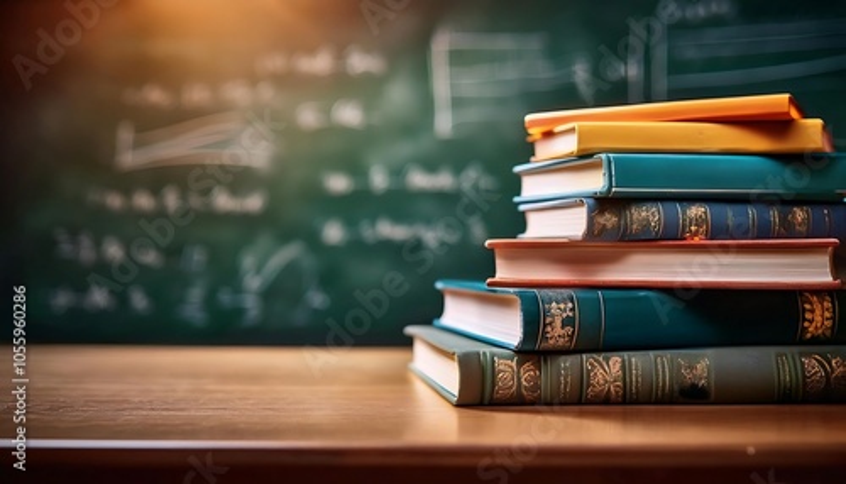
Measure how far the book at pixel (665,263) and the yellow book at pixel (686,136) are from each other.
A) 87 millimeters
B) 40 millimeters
A)
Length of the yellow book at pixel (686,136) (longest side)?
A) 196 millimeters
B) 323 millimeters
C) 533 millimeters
A)
